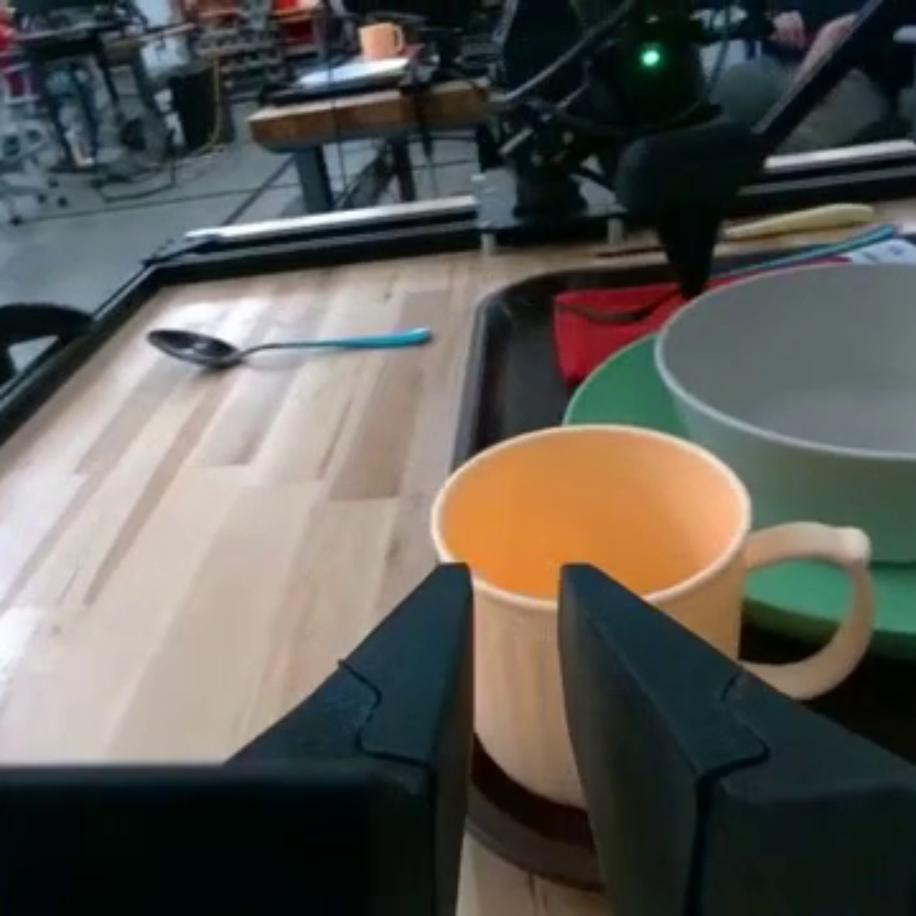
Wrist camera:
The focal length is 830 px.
sideways alignment to the cup at (611, 497): 3.9 cm right
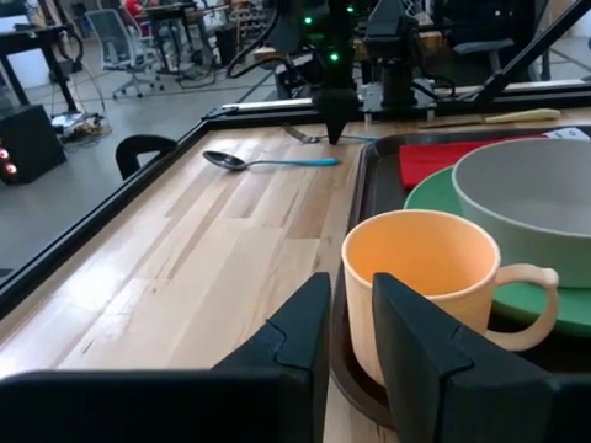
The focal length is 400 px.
sideways alignment to the bowl at (584, 204): 23.0 cm right
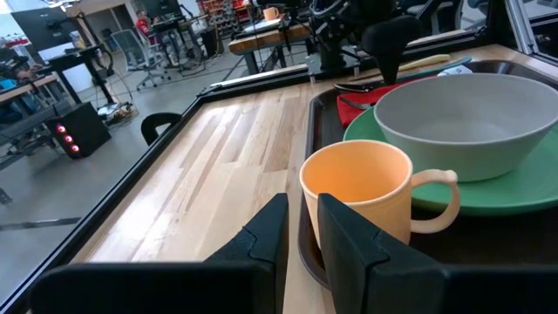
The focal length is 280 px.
sideways alignment to the cup at (359, 170): 6.0 cm right
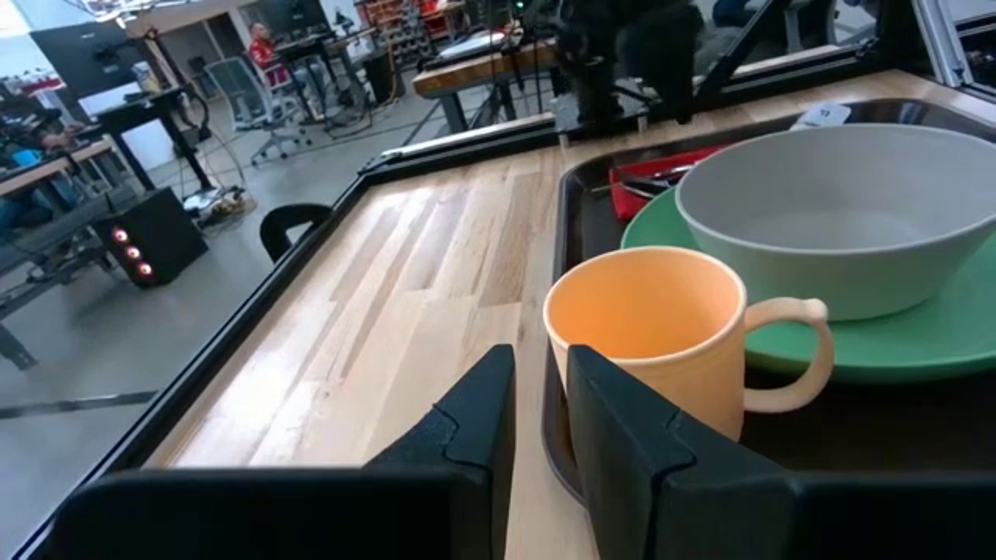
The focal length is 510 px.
sideways alignment to the cup at (648, 304): 6.3 cm right
